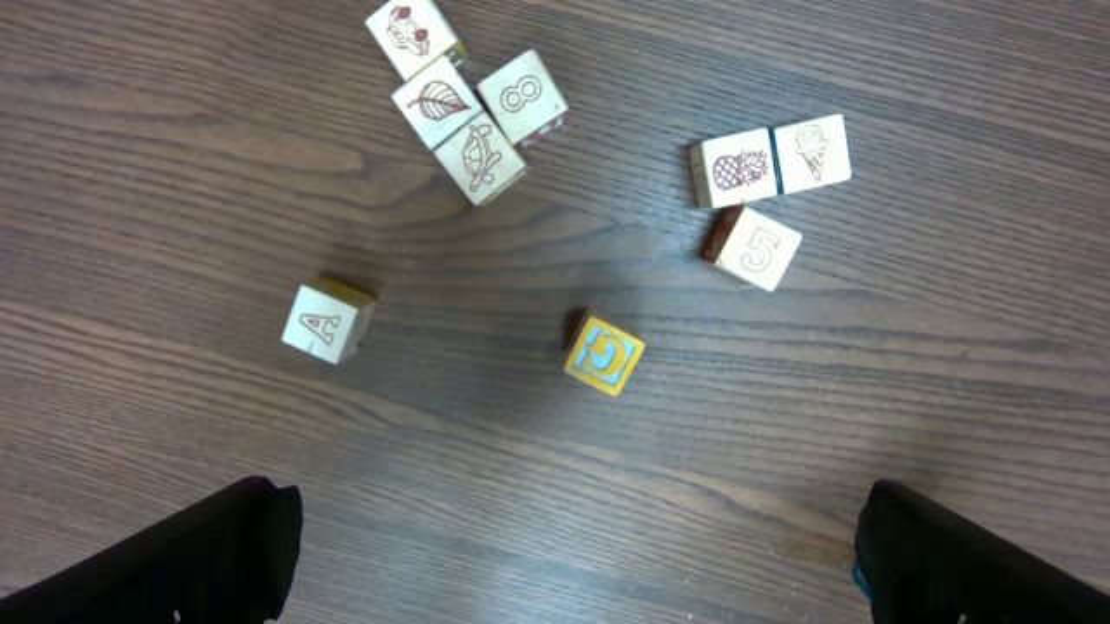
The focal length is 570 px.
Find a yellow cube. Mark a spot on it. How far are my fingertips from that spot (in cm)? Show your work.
Where the fingertips would meet: at (551, 513), depth ≈ 9.5 cm
Yellow cube: at (607, 349), depth ≈ 26.5 cm
Forward = object depth - fingertip depth = 26.5 - 9.5 = 17.0 cm
Right of the fingertips ≈ 2.5 cm
Down from the fingertips ≈ -1.7 cm
Distance = √(forward² + right² + down²) = √(17.0² + 2.5² + (-1.7)²) = 17.3 cm
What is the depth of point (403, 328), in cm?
29.7
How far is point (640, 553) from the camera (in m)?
0.32
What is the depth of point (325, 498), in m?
0.32
